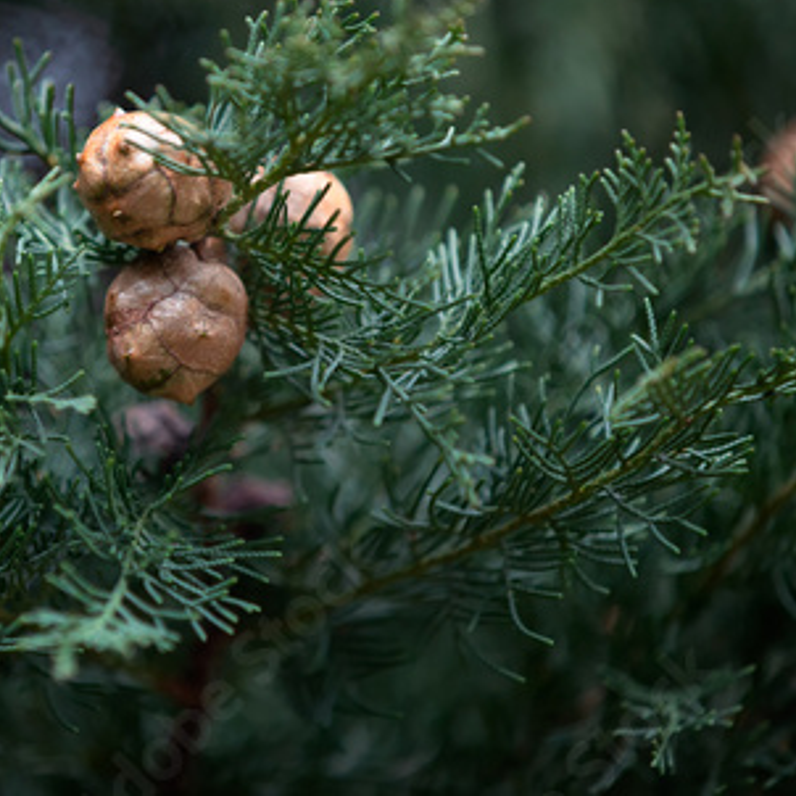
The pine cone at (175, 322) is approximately 2.8 cm in width.
